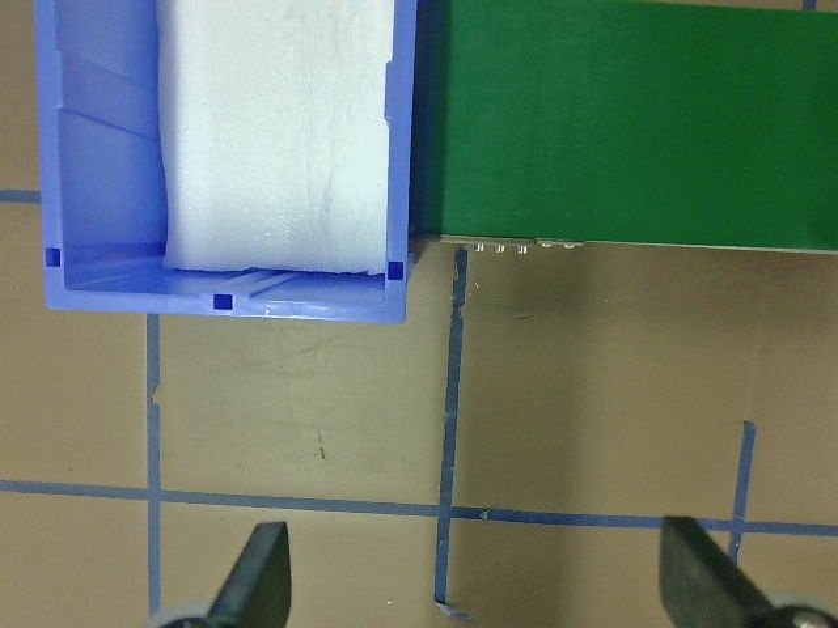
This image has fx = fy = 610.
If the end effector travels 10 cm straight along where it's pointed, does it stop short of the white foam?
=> yes
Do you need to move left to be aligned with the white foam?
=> yes
